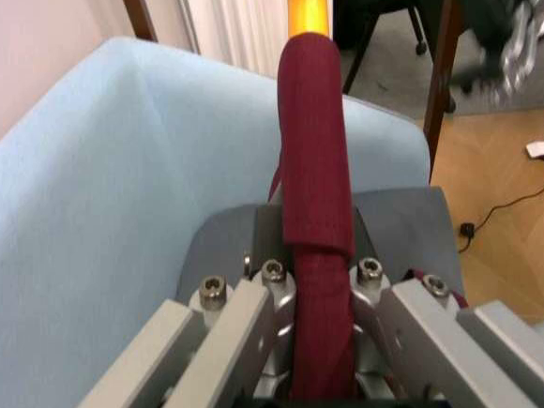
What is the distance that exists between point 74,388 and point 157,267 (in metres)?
0.229

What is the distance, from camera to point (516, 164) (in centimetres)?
119.8

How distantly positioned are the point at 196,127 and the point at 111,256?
0.891 ft

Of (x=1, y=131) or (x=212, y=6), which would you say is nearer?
(x=1, y=131)

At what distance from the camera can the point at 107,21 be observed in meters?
0.737

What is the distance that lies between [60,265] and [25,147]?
0.144m

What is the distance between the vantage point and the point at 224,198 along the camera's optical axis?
78.3cm

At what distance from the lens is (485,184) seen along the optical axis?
46.23 inches

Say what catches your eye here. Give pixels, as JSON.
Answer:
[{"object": "garment", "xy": [314, 162]}]

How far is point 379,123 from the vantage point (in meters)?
0.648

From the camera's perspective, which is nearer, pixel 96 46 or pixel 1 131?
pixel 1 131

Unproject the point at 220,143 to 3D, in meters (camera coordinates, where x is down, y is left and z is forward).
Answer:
(-0.105, 0.117, 0.697)

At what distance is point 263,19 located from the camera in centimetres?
112.8

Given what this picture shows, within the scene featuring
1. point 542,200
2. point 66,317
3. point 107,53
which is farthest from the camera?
point 542,200

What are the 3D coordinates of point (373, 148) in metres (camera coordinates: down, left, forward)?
(-0.089, -0.219, 0.650)

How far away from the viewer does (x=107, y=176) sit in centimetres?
53.8

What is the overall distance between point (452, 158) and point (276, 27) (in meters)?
0.837

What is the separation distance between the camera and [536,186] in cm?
112.9
